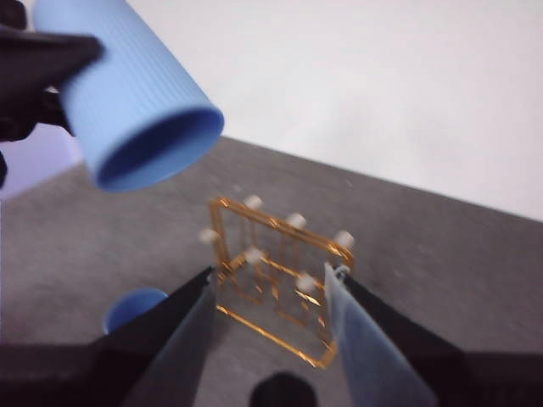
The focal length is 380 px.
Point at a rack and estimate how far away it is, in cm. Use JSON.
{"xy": [280, 281], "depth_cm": 65.1}
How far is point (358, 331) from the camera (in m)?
0.101
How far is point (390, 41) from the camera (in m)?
0.717
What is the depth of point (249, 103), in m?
0.973
